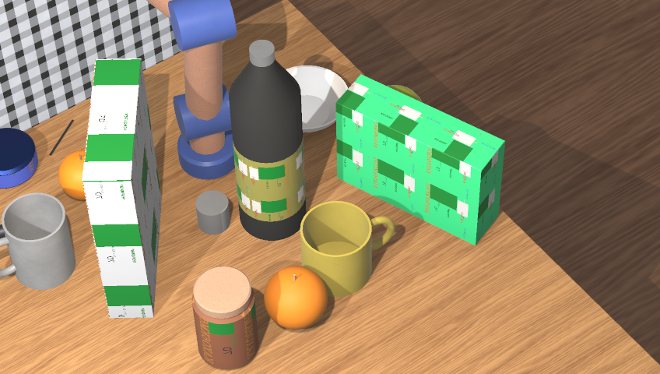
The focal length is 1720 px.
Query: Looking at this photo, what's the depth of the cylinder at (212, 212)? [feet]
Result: 7.3 ft
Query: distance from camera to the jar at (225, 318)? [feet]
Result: 6.6 ft
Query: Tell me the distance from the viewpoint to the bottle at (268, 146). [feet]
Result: 6.9 ft
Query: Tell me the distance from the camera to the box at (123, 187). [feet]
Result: 6.4 ft
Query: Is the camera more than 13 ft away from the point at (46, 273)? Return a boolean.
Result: false
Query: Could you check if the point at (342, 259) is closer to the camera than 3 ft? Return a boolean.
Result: false
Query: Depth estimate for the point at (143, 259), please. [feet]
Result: 6.8 ft
